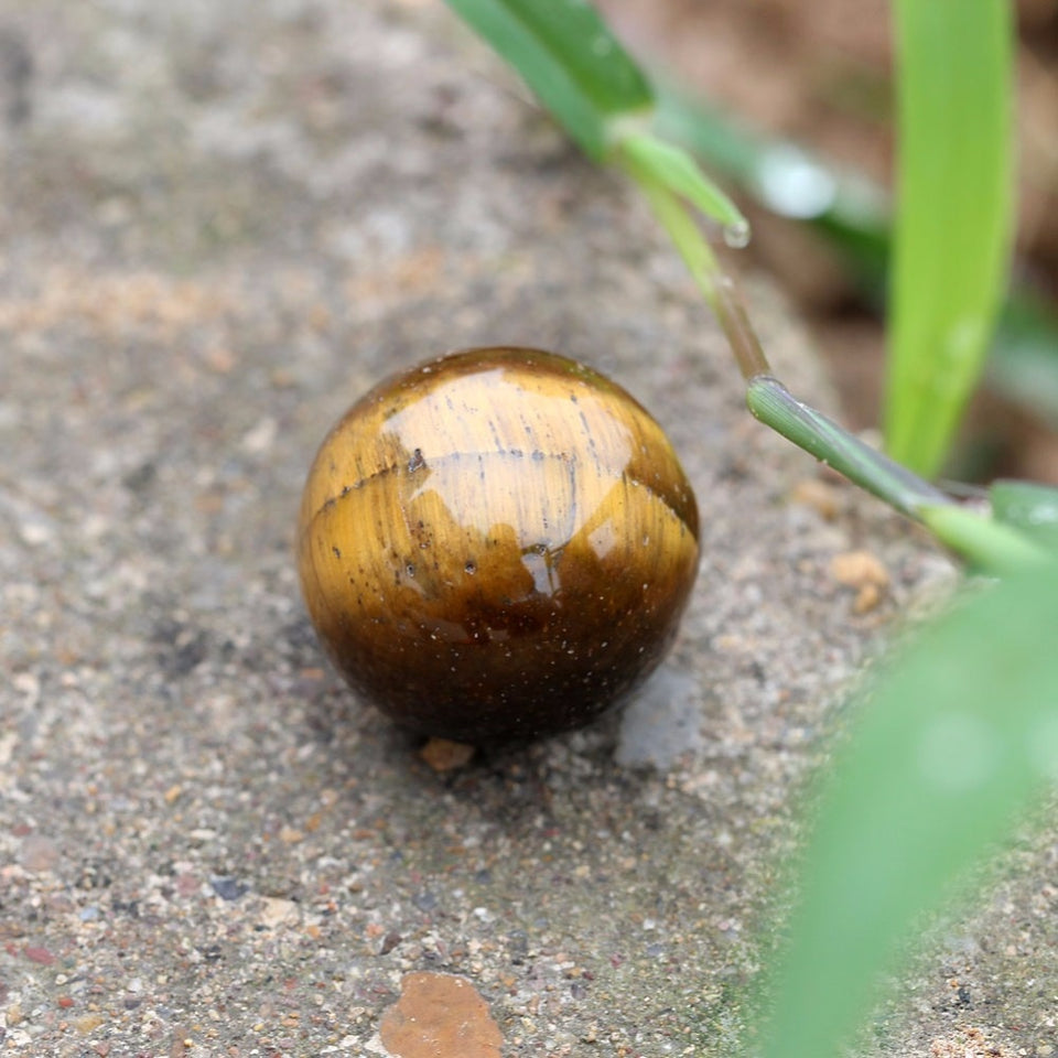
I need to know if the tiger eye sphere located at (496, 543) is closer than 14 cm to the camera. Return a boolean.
True
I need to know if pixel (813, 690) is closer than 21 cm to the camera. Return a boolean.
True
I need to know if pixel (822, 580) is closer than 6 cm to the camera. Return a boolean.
False
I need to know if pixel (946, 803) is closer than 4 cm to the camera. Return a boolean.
False
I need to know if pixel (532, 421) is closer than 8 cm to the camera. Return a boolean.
False
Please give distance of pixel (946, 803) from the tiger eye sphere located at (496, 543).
2.9 cm
